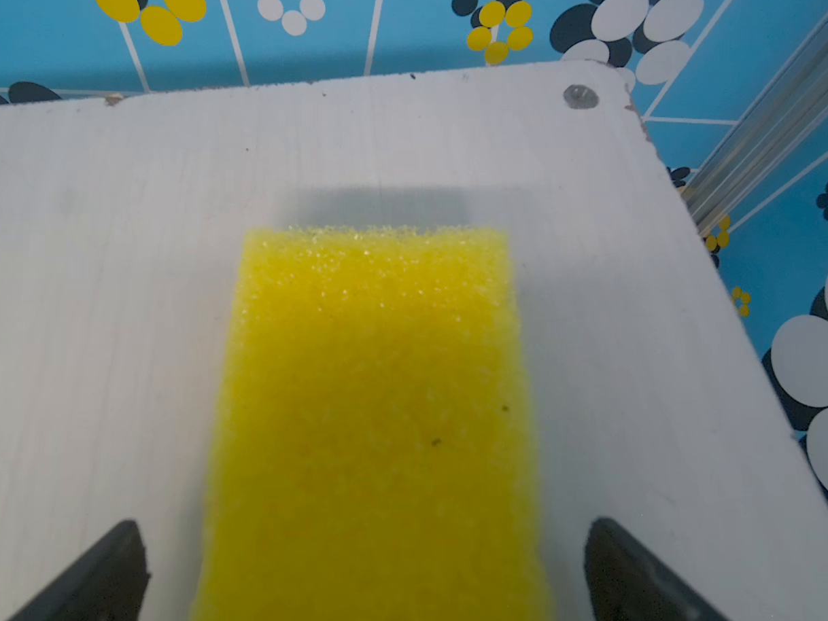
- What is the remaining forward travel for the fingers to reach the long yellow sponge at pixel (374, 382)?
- approx. 1.8 cm
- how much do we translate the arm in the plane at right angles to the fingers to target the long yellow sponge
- right: 0.4 cm, up: 2.4 cm
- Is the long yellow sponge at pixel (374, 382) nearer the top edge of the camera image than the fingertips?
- yes
